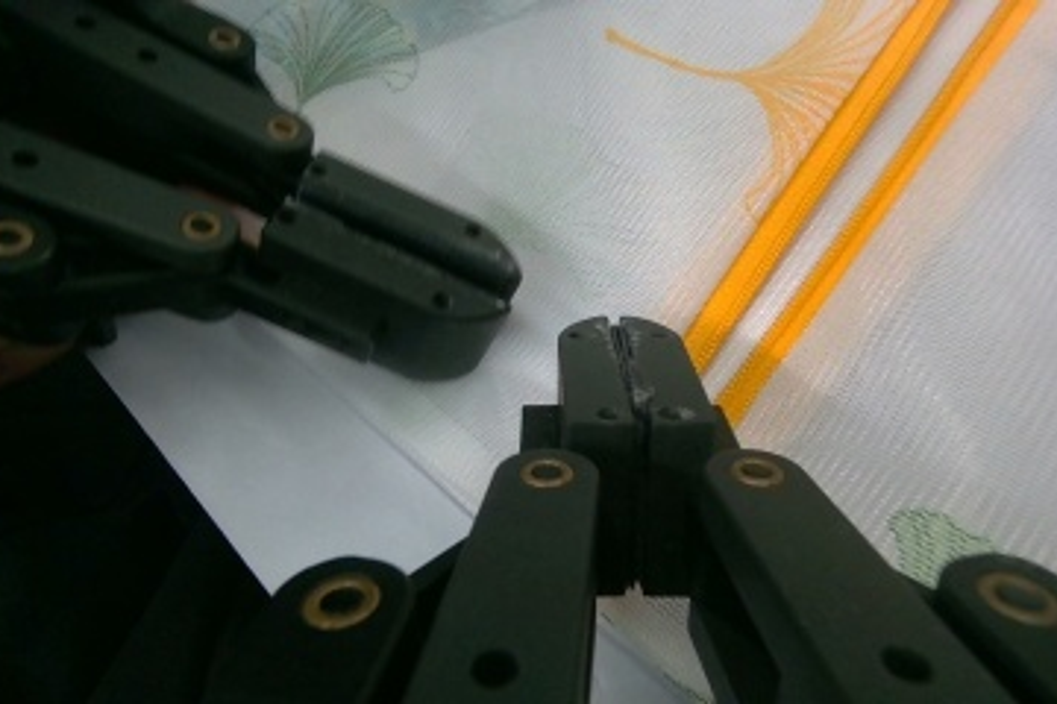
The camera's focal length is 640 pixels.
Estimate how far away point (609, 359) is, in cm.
8.6
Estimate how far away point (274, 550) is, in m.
0.123
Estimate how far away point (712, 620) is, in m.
0.070
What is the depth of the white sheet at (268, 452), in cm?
13.3
